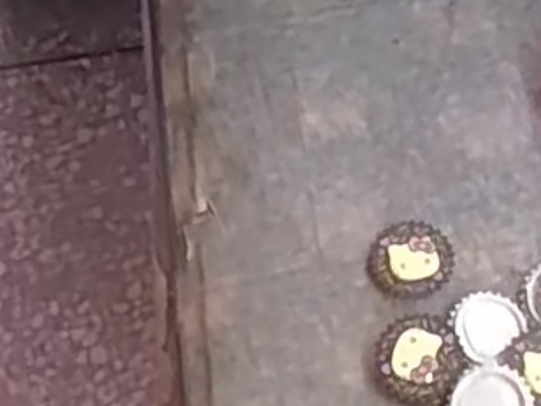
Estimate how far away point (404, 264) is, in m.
0.361
